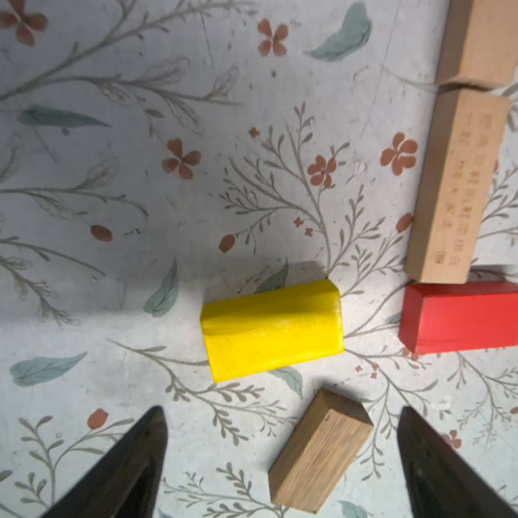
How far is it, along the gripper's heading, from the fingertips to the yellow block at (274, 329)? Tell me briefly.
3.5 centimetres from the fingertips.
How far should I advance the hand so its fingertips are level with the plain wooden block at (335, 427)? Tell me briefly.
That'd be 3.1 centimetres.
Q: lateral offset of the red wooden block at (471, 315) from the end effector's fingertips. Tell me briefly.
9.2 centimetres to the right, approximately.
